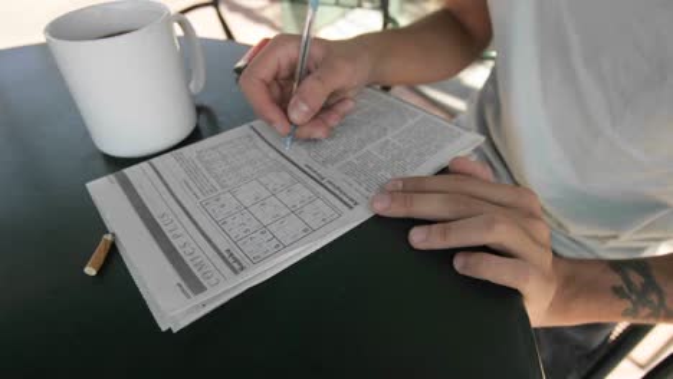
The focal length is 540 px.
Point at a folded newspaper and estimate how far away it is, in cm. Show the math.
Location: (261, 201)
Edges: (122, 256), (476, 135)
Span in pixels = √((476 − 122)² + (256 − 135)²) = 374 px
True span ≈ 31.0 cm
Distance = focal length × true span / span in pixels = 540 × 31.0 / 374 = 44.8 cm
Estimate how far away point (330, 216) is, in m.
0.431
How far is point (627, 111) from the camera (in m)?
0.520
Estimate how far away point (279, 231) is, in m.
0.417
